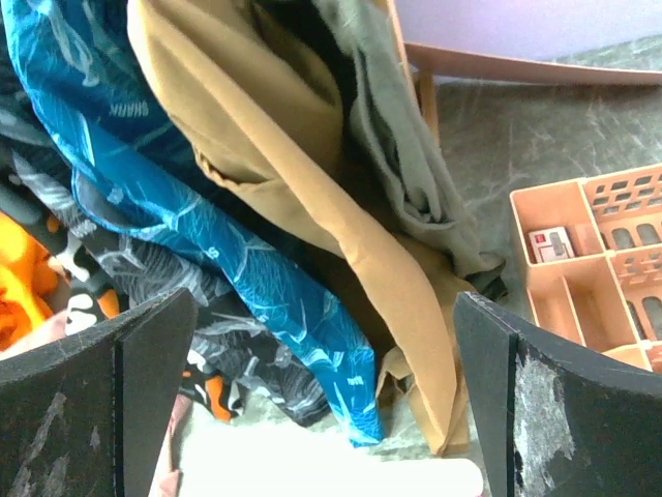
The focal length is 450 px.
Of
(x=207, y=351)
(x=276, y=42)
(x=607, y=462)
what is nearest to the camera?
(x=607, y=462)

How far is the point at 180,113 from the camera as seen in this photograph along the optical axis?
0.215 metres

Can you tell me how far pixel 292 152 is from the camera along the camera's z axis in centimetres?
21.7

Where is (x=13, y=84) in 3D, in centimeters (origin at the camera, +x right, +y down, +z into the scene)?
(-19.1, -9.9, 27.2)

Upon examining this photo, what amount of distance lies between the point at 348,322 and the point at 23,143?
271mm

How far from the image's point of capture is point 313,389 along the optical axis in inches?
17.99

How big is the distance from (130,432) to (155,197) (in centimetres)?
18.6

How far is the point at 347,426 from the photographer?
0.426 meters

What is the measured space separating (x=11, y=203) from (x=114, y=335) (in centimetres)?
27.4

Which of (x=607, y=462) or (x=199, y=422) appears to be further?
(x=199, y=422)

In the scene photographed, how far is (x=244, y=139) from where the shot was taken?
0.734 feet

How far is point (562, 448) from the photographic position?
0.251 feet

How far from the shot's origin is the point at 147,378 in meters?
0.115

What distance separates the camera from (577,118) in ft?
1.797

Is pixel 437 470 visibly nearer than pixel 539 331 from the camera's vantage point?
No

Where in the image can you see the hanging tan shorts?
(308, 155)

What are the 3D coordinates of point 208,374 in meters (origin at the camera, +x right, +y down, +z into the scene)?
(-0.128, 0.131, 0.472)

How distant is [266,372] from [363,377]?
0.119 metres
